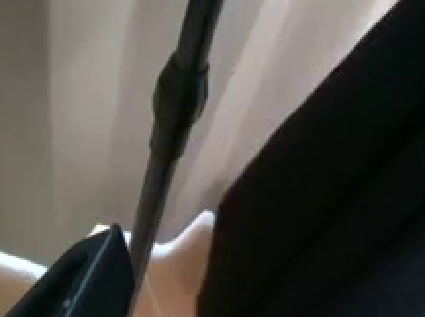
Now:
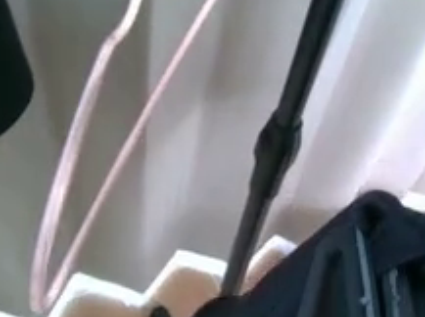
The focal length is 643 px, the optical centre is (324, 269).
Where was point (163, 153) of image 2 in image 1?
[71, 110]
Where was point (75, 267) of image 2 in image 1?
out of view
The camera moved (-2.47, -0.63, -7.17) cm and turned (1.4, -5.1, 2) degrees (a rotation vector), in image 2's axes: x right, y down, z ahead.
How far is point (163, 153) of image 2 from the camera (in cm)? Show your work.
In image 1: (71, 110)
Lens distortion: small
With the camera's turn undone = (71, 110) rotated by (-1.4, 5.1, -2) degrees = (131, 139)
Disparity in x = 131 - 163 = -32 px
Pixels from centre = 131 - 324 = -193 px
Depth = (focal length * move right - pixels from centre * move ahead) / disparity = (643 * (-2.47) - (-193) * (-7.17)) / (-32) = (-1588.21 - 1383.81) / (-32) = -2972.02 / (-32) = 92.9 cm
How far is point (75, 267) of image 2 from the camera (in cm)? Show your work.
In image 1: out of view, so can't triangulate
Estimated depth: about 119.5 cm
